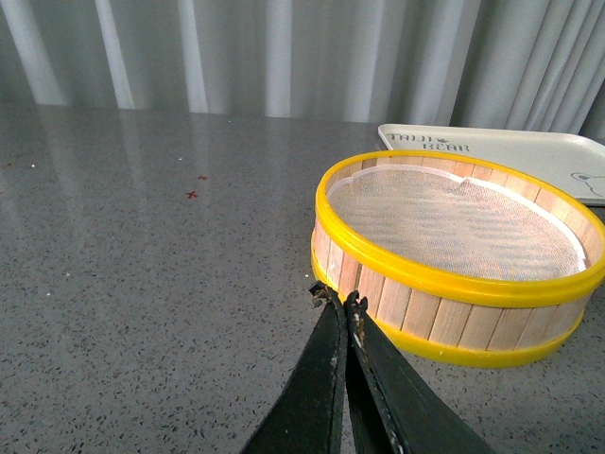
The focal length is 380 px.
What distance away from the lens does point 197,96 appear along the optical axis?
0.704 metres

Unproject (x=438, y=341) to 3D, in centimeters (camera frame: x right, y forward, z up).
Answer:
(8.7, 23.9, -6.9)

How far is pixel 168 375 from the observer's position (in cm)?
22.6

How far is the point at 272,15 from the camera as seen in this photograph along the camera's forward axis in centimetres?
63.2

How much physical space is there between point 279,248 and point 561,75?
64.1 cm

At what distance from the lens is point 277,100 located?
0.709 metres

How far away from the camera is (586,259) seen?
275 mm

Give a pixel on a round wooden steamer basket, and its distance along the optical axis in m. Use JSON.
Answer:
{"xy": [454, 285], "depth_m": 0.216}

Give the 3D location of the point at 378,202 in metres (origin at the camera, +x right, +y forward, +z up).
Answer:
(0.075, 0.370, 0.029)

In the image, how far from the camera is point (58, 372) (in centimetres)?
22.4

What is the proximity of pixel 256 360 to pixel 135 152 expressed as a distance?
1.360 ft

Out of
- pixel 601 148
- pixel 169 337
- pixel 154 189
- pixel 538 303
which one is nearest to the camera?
pixel 538 303

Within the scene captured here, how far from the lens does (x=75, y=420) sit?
200 millimetres

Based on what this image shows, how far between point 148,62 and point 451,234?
62.4cm

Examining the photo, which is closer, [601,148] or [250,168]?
[250,168]

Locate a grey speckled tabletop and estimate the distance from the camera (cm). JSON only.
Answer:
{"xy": [143, 266], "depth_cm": 31.6}

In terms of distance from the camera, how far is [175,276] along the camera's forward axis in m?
0.305

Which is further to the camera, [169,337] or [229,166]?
[229,166]

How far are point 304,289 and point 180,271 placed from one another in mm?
104
